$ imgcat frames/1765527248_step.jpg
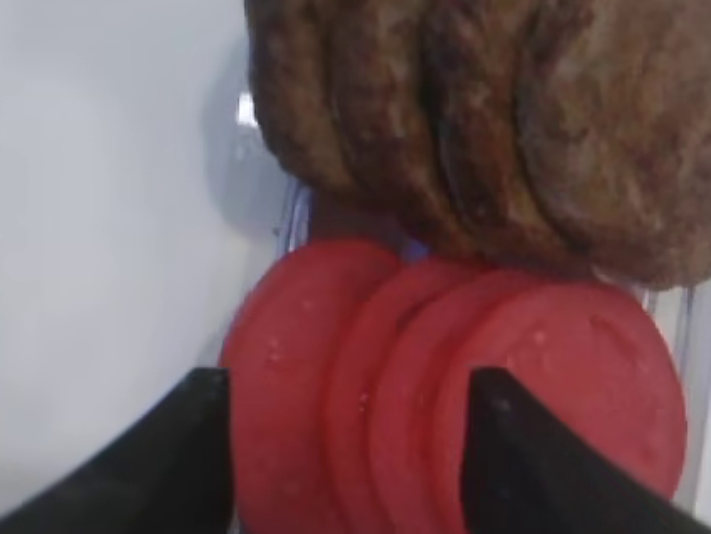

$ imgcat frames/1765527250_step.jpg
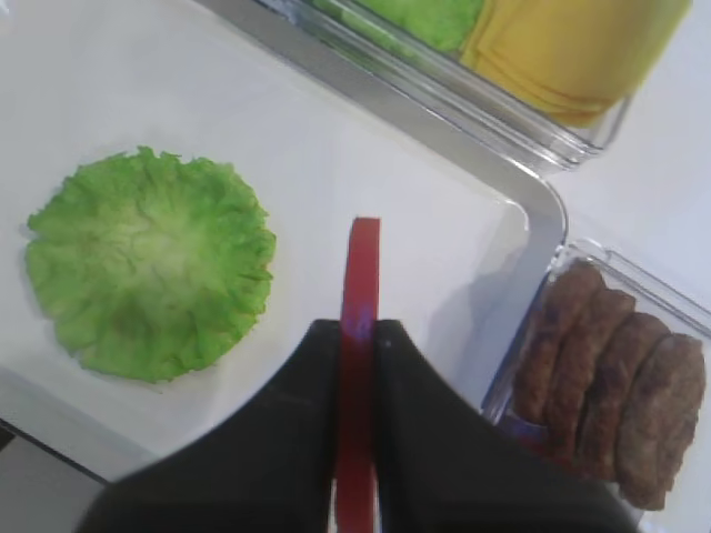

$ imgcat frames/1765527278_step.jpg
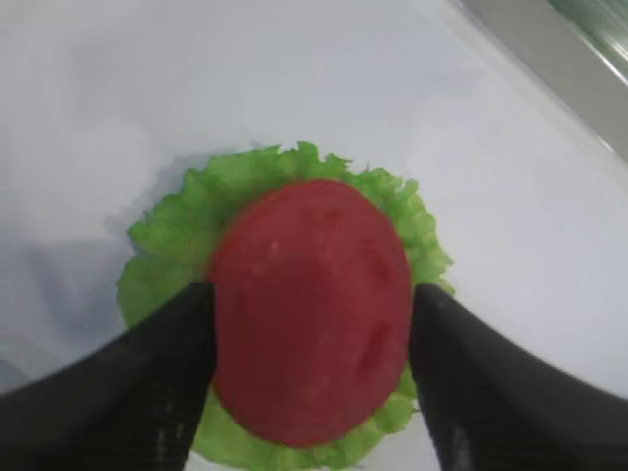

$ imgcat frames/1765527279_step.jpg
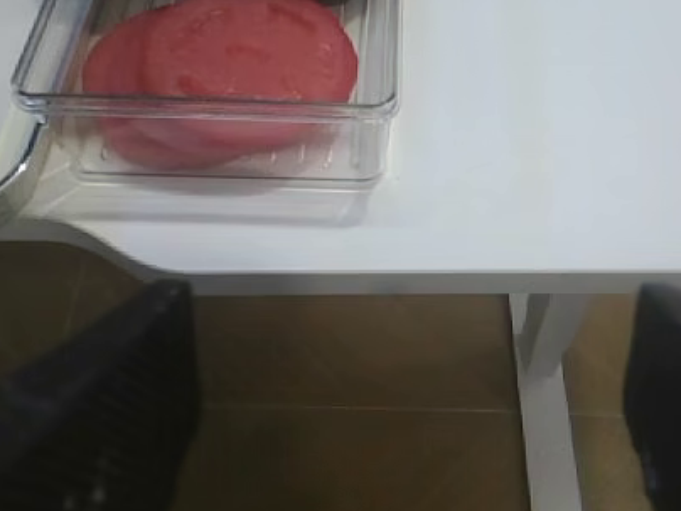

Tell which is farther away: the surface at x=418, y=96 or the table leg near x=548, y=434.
The table leg near x=548, y=434 is the farther one.
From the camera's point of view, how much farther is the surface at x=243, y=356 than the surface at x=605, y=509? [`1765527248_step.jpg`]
Close to 0.111 metres.
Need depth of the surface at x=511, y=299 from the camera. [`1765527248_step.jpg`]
Its depth is about 0.212 metres.
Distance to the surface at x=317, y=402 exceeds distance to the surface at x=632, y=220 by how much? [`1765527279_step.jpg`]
It's 0.903 metres deeper.
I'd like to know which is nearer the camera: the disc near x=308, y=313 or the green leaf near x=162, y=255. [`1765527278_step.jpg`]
Closer: the disc
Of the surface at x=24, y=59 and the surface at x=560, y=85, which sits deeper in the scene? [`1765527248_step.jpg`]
The surface at x=24, y=59, by depth.
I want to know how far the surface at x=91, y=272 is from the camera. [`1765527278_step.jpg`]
I'd say 0.179 metres.
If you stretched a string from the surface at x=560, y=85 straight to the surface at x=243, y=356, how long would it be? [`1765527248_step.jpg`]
Looks like 0.096 metres.
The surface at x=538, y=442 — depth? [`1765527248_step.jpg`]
0.094 metres or so.
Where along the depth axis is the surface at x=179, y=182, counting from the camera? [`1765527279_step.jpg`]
Depth: 0.326 metres.
